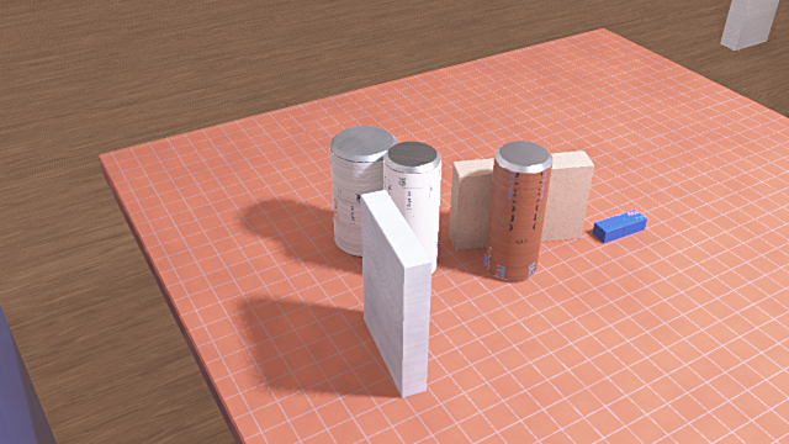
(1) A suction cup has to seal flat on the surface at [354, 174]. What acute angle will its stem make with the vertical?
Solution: 90°
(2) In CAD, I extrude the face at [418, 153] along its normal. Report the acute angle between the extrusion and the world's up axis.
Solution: 0°
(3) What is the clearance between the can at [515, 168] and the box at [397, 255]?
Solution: 11.8 centimeters
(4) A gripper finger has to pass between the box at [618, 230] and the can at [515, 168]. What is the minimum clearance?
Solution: 8.2 centimeters
